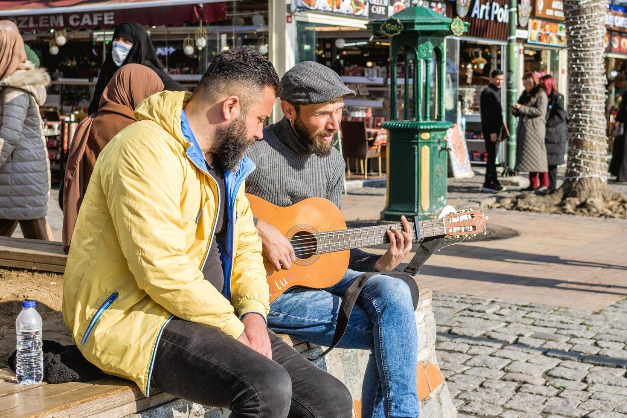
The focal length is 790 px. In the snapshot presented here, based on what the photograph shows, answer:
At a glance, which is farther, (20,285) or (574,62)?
(574,62)

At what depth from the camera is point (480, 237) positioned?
30.1 feet

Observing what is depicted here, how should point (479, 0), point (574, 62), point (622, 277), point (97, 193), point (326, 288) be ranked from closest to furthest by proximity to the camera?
point (97, 193) → point (326, 288) → point (622, 277) → point (574, 62) → point (479, 0)

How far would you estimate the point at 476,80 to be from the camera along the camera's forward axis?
1825 centimetres

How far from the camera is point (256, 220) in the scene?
3.54m

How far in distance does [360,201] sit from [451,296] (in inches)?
217

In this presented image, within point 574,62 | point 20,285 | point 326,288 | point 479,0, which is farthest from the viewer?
point 479,0

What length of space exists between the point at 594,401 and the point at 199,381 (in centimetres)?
259

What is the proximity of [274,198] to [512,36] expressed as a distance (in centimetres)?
1178

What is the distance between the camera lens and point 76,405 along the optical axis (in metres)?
2.51

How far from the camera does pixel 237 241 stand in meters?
3.13

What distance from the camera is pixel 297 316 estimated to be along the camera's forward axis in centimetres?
342

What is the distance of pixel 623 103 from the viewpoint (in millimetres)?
14500

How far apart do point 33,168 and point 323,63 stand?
39.2ft

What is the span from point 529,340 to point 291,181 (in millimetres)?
2444

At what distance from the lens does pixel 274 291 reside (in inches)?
138

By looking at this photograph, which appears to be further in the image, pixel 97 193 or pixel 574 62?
pixel 574 62

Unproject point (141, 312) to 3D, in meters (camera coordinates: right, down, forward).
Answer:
(-0.57, 0.34, 2.63)

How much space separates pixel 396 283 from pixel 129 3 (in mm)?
10562

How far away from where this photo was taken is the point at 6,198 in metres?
5.73

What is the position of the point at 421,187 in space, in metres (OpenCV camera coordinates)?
(1.24, -0.25, 9.13)

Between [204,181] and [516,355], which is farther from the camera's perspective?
[516,355]

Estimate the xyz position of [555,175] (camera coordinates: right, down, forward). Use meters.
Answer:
(3.98, -0.55, 13.05)
